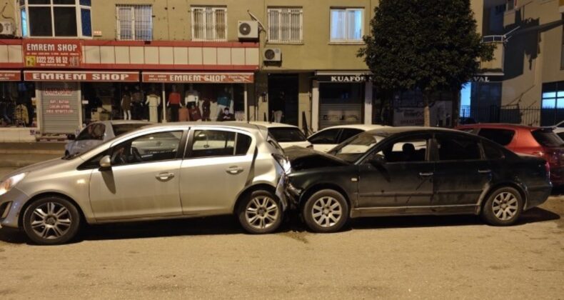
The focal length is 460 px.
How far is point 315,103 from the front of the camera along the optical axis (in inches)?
736

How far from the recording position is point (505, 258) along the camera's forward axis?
5.36 m

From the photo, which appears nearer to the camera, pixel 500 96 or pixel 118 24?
pixel 118 24

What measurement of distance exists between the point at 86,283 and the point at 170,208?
1665mm

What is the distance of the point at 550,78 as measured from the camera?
26.7m

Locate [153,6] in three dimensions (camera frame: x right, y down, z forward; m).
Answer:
(-4.96, -5.51, 17.62)

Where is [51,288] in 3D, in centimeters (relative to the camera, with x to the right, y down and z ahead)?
(-223, 134, 443)

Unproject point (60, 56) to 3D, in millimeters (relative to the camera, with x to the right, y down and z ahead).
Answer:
(-8334, -3503, 17219)

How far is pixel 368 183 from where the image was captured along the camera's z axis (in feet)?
21.1

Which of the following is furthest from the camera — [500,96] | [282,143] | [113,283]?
[500,96]

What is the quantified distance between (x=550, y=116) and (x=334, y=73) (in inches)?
623

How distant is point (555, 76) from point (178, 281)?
91.4 ft

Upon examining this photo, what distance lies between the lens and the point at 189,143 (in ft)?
20.3

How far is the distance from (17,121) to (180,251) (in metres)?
15.8

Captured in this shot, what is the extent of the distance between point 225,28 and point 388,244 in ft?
45.4

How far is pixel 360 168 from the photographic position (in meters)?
6.45

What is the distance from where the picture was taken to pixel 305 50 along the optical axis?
18062 mm

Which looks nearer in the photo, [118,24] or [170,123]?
[170,123]

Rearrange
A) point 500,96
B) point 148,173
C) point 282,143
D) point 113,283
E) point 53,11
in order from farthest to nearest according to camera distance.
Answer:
1. point 500,96
2. point 53,11
3. point 282,143
4. point 148,173
5. point 113,283

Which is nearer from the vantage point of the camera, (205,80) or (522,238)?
(522,238)

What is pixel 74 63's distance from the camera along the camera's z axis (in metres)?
17.2

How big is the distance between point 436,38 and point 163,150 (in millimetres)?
10178

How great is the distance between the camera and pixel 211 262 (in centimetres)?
520
